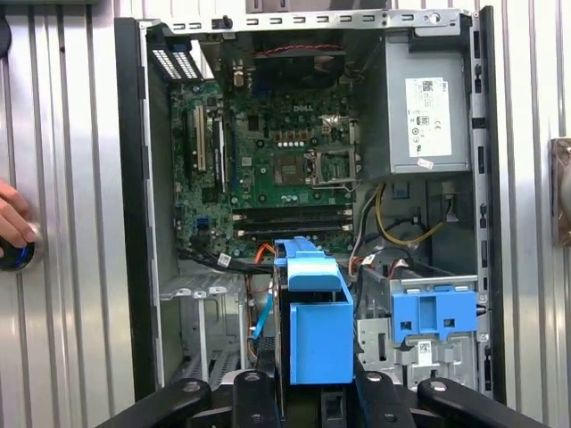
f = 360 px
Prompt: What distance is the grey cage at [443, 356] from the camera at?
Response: Approx. 34.6 cm.

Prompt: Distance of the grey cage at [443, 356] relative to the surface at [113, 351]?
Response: Approx. 43.7 cm.

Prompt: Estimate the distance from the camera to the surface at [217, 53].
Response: Approx. 39.8 cm.

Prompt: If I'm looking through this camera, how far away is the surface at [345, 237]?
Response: Approx. 49.1 cm.

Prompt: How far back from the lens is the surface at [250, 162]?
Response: Approx. 48.6 cm.

